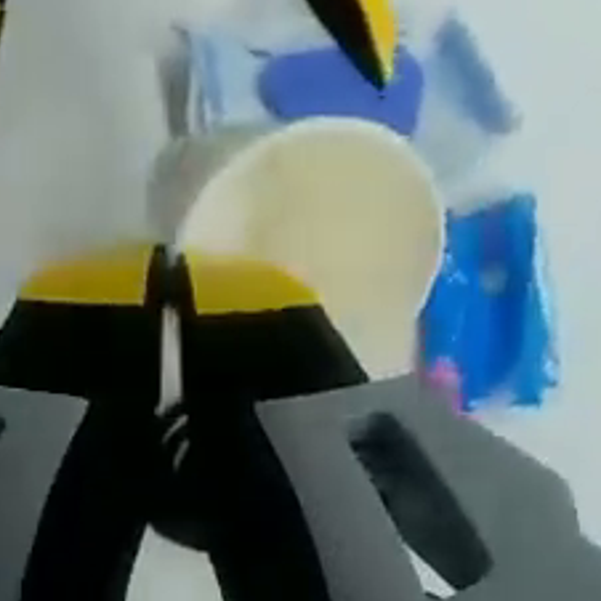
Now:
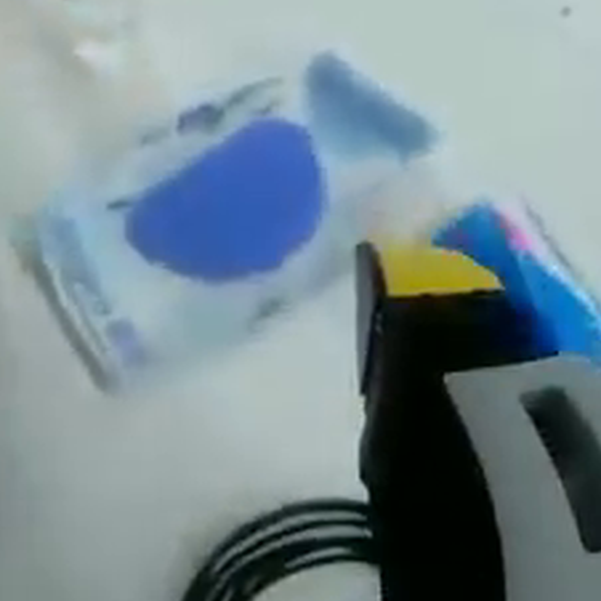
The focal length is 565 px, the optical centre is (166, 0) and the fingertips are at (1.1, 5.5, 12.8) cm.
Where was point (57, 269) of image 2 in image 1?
[196, 82]
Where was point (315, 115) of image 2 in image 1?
[433, 60]
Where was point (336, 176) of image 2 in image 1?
[431, 116]
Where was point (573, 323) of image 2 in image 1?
[534, 335]
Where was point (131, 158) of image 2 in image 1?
[282, 19]
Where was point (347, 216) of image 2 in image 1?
[427, 154]
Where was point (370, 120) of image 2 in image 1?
[473, 85]
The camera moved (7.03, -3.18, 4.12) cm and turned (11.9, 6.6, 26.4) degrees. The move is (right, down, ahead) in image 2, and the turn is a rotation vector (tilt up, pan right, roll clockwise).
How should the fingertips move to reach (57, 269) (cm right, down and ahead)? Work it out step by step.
Match in image 1: (196, 82)
Lens distortion: too large to triangulate
Depth ≈ 25.4 cm
Right of the camera ≈ -5.4 cm
Down from the camera ≈ 13.4 cm
Offset = (right, down, depth) − fingertips = (-5.4, 13.4, 25.4) − (1.1, 5.5, 12.8) = (-6.5, 7.9, 12.6) cm
Would closing now pinch that exact spot? no
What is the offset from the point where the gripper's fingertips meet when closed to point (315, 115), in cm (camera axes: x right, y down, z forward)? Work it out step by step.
Match in image 1: (433, 60)
Lens distortion: too large to triangulate
Depth ≈ 32.0 cm
Right of the camera ≈ 8.8 cm
Down from the camera ≈ 6.8 cm
Offset = (right, down, depth) − fingertips = (8.8, 6.8, 32.0) − (1.1, 5.5, 12.8) = (7.7, 1.3, 19.2) cm
Would closing now pinch that exact spot? no
